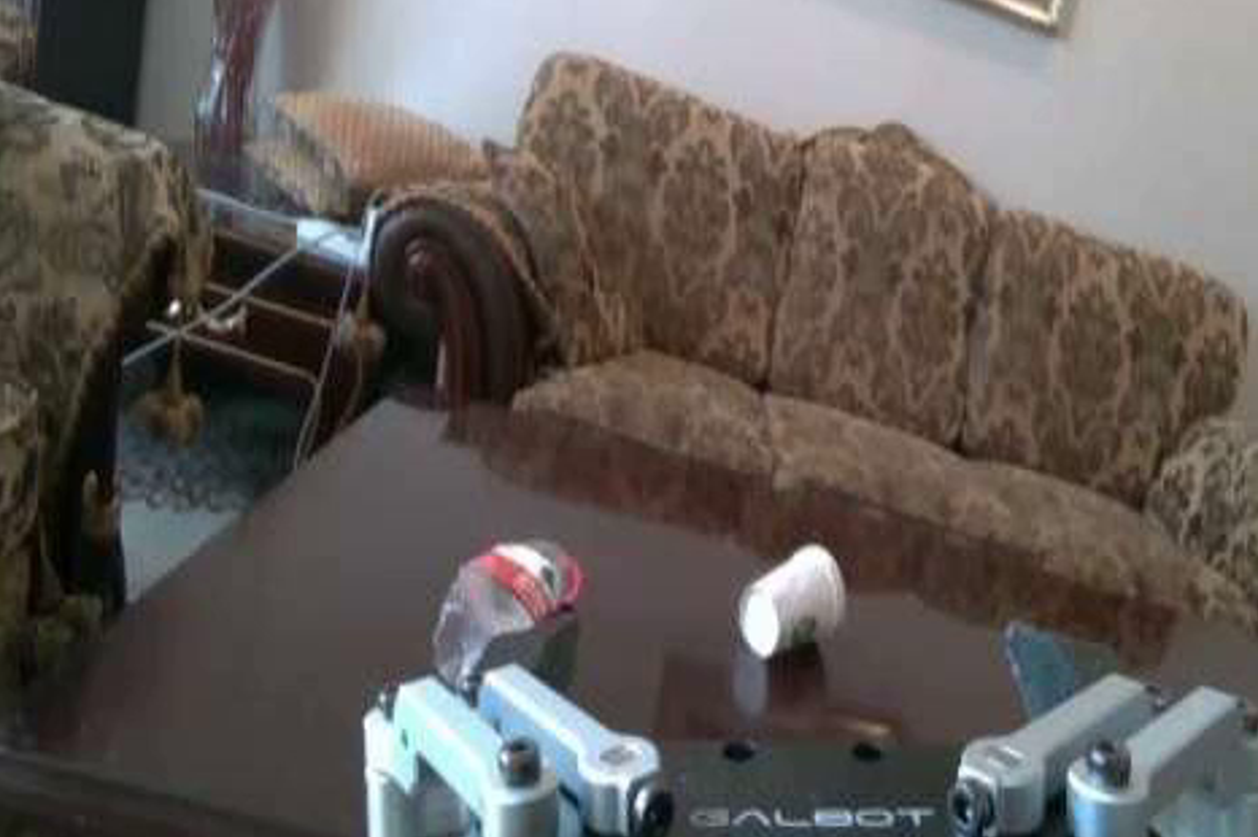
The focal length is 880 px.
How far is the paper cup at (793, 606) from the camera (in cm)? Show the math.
True span ≈ 11.3 cm
Edge pixels: (745, 641), (840, 574)
Apparent span = √((840 - 745)² + (641 - 574)²) = 116 px
Depth = focal length × true span / apparent span = 880 × 11.3 / 116 = 85.7 cm
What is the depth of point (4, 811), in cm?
52.1
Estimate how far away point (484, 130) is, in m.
2.58
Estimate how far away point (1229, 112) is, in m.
2.67
